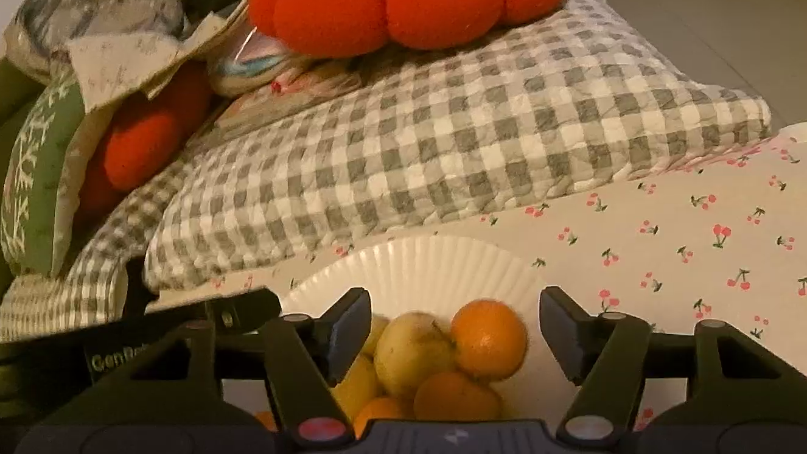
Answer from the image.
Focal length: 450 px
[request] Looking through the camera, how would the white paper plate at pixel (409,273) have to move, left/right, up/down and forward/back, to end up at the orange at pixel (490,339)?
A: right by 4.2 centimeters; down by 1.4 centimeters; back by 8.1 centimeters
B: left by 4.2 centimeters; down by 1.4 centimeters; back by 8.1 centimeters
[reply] A
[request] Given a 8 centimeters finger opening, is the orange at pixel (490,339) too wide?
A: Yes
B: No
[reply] B
